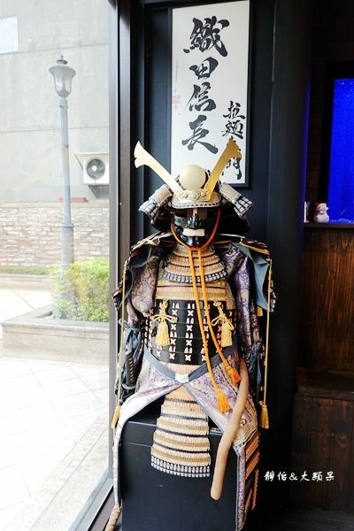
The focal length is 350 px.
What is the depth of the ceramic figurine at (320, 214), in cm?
172.0
